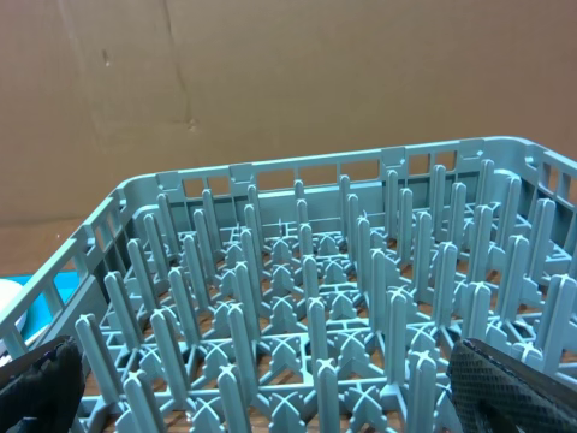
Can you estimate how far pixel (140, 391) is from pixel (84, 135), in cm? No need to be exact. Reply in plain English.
As the crow flies, pixel (84, 135) to pixel (140, 391) is 49 cm.
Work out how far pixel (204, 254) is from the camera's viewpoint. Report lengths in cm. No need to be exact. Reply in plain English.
Pixel (204, 254) appears at a camera distance of 45 cm.
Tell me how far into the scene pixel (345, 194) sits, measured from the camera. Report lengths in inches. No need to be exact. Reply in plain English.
The camera is separated from pixel (345, 194) by 19 in.
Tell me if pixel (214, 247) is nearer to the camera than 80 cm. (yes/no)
Yes.
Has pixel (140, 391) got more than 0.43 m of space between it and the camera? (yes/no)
No.
